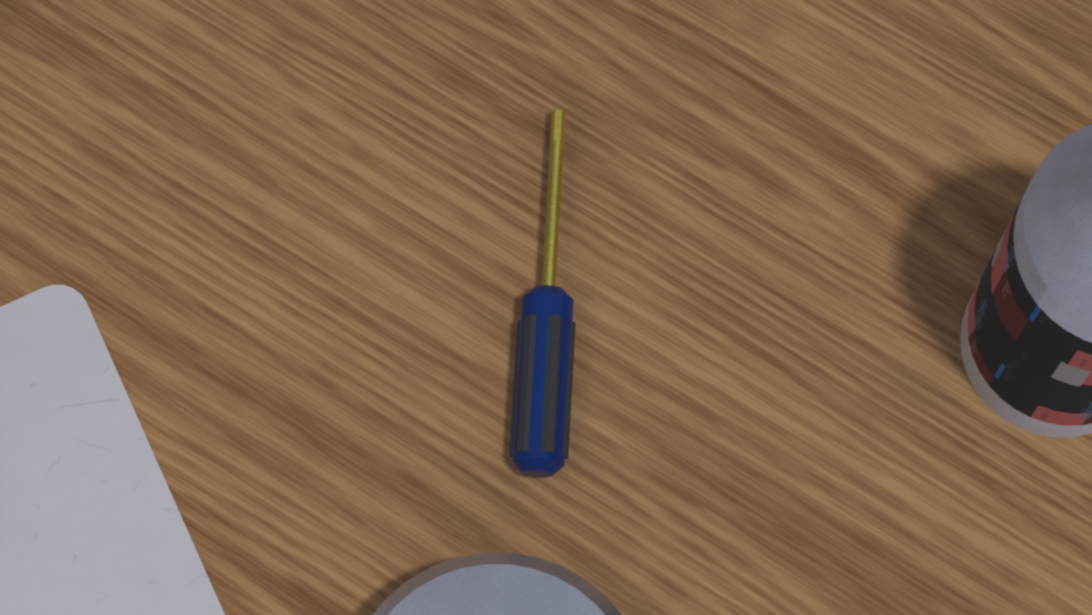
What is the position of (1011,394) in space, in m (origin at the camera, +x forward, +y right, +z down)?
(0.699, 0.132, 0.025)

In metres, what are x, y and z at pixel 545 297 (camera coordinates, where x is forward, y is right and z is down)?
(0.718, 0.000, -0.003)

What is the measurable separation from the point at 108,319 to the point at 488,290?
11.3 cm

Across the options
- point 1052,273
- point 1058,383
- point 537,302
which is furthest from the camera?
point 537,302

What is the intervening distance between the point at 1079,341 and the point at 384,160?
0.739 feet

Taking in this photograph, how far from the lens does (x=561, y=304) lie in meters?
0.72

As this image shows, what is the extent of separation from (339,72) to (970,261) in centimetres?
19.9

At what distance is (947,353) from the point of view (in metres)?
0.73

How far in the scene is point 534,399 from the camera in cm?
71.0

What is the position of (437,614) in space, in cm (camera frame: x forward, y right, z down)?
(67.3, -2.9, 8.4)

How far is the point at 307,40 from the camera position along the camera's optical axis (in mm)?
759

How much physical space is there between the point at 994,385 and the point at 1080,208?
0.375 feet

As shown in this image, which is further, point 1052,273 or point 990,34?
point 990,34

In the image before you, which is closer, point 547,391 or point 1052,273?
point 1052,273

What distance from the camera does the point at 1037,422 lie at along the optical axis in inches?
27.92

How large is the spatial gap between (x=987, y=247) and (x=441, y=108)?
6.68 inches

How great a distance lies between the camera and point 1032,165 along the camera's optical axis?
74.4cm

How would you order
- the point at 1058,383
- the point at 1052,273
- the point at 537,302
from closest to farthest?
the point at 1052,273 < the point at 1058,383 < the point at 537,302

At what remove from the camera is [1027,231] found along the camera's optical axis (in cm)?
61.9

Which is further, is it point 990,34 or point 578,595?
point 990,34

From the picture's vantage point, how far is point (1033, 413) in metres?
0.70

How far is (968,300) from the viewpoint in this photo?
73.2cm

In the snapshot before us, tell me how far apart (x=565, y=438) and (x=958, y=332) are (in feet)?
0.40
